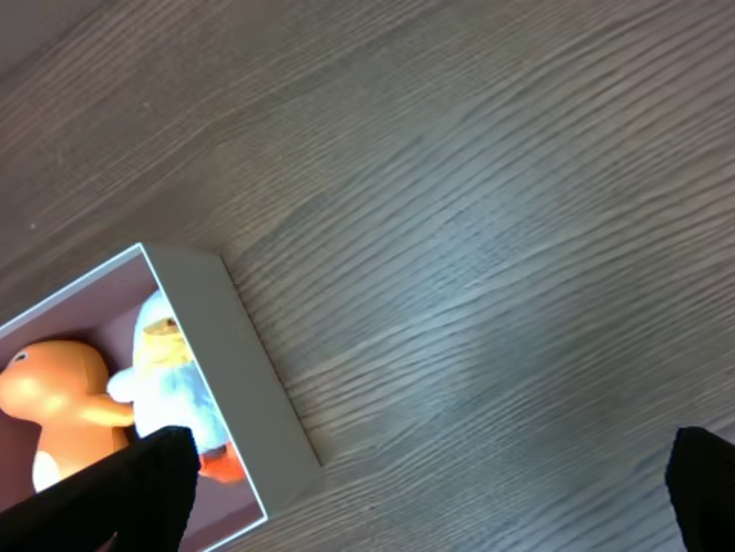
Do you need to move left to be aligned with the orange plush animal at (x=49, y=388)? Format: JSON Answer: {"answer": true}
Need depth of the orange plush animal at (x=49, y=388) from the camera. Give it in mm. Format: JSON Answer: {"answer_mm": 359}
